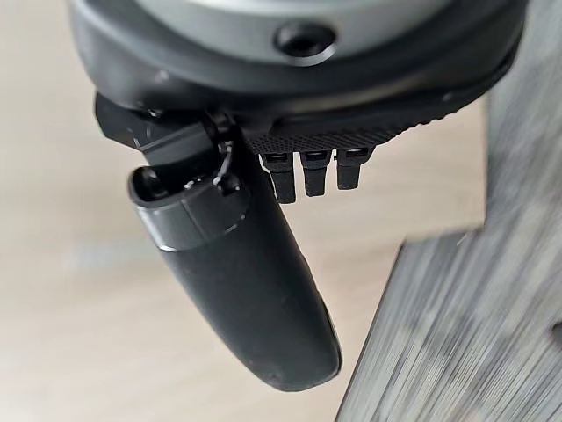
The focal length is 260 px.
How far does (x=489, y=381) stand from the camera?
575 millimetres

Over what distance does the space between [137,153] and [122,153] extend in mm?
13

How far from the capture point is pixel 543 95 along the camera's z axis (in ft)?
1.59

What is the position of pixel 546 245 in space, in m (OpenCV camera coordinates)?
(0.507, 0.048, 0.496)

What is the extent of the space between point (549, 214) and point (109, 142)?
2.342 ft

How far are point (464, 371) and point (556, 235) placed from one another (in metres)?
0.36

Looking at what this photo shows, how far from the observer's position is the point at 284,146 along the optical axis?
0.07m

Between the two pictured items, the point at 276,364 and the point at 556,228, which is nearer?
the point at 276,364

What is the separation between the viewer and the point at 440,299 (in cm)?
65.4

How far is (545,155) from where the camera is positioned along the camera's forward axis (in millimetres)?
491

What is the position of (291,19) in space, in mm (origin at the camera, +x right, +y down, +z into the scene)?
(2, -28, 38)

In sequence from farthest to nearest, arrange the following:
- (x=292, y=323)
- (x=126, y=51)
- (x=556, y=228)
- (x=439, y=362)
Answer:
1. (x=439, y=362)
2. (x=556, y=228)
3. (x=292, y=323)
4. (x=126, y=51)

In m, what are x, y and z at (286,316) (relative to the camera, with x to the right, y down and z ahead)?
(0.002, 0.025, 0.068)

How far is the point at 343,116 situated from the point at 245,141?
2.2 cm

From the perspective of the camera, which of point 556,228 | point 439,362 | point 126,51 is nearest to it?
point 126,51

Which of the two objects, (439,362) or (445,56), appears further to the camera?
(439,362)

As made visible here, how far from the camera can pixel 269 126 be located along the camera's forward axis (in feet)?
0.19

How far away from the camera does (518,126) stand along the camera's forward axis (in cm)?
51.9

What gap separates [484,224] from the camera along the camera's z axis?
0.57 metres

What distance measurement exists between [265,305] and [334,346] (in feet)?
0.10

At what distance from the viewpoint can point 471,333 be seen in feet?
1.98

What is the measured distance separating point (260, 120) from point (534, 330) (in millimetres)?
720

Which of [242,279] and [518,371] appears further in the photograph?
[518,371]
